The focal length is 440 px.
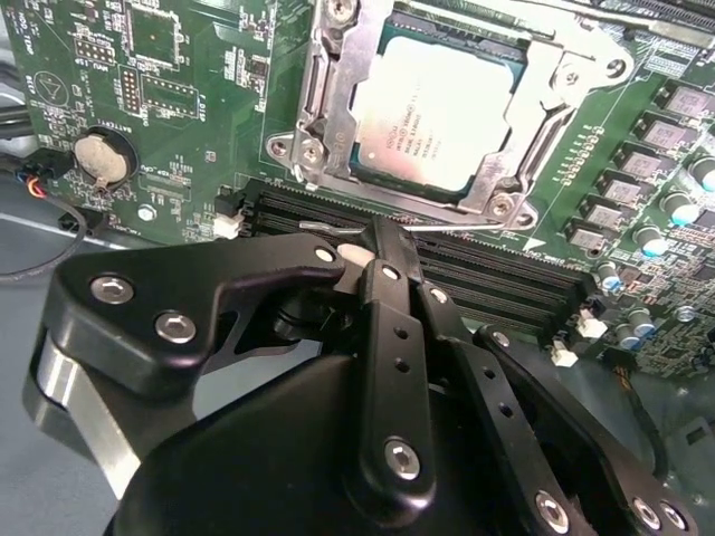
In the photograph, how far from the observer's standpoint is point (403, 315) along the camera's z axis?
9.9 cm

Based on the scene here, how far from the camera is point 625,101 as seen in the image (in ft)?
0.44

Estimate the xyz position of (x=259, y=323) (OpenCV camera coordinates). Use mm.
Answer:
(-23, 14, 104)

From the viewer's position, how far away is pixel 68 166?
17.7cm

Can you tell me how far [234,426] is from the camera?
6.4 cm

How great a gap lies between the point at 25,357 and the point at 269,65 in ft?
0.43

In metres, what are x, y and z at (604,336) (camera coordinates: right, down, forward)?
(0.114, 0.033, 0.201)

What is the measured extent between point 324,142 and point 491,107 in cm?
5.5

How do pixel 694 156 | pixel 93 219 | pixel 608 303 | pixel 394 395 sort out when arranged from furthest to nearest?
pixel 93 219
pixel 608 303
pixel 694 156
pixel 394 395

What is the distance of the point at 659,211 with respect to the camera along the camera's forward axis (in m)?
0.16

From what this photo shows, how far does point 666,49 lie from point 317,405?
138mm

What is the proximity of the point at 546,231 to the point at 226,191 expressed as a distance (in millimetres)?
127

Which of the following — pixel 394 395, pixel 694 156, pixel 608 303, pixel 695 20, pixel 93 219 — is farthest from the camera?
pixel 93 219

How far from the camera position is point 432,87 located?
13.3 centimetres

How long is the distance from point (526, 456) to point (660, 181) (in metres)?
0.12

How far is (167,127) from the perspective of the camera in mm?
163

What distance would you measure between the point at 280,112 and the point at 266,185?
0.03 metres

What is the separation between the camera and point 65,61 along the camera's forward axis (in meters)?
0.15

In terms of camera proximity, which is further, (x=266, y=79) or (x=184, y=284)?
(x=266, y=79)

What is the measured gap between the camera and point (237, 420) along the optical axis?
65mm

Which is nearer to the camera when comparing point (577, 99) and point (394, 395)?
point (394, 395)

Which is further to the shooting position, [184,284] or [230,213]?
[230,213]

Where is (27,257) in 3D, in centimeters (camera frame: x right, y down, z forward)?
(-13.7, -0.3, 18.2)
